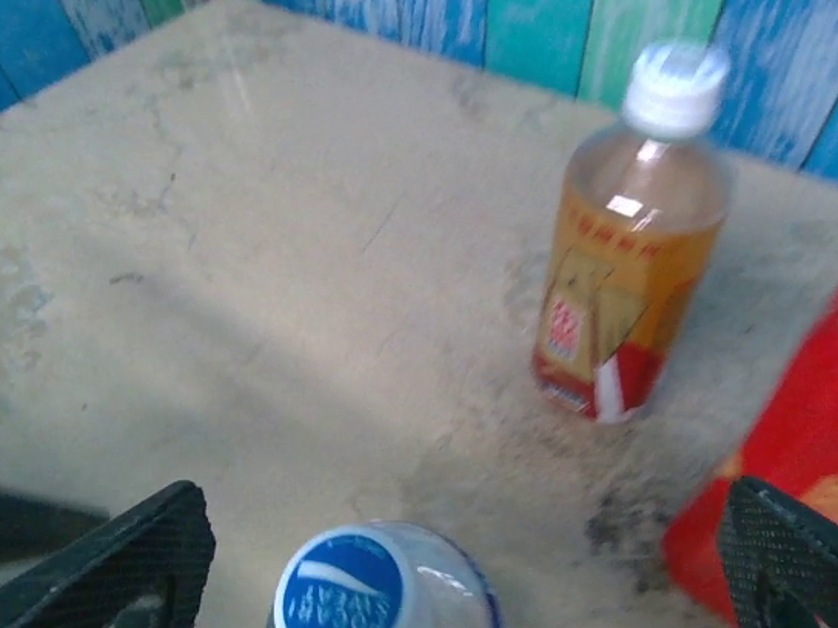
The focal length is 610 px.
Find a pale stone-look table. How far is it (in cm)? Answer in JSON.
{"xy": [239, 248], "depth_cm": 40.8}
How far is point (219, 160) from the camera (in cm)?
46.8
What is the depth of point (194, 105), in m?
0.518
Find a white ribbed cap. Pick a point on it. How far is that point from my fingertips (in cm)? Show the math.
Where the fingertips would meet: at (463, 511), depth ≈ 9.6 cm
White ribbed cap: at (672, 85), depth ≈ 19.3 cm
Ahead = object depth - fingertip depth = 19.3 - 9.6 = 9.7 cm
Right of the fingertips ≈ 6.9 cm
Down from the fingertips ≈ -10.4 cm
Distance = √(ahead² + right² + down²) = √(9.7² + 6.9² + (-10.4)²) = 15.8 cm
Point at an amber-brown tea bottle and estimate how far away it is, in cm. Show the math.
Location: (623, 263)
Edge pixels: (561, 197), (709, 255)
Size in pixels = √((709 - 561)² + (255 - 197)²) = 159 px
Actual size ≈ 6.0 cm
Depth = focal length × actual size / size in pixels = 610 × 6.0 / 159 = 23.0 cm
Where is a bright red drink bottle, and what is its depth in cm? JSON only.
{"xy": [826, 447], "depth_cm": 16.2}
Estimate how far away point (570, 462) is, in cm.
30.6
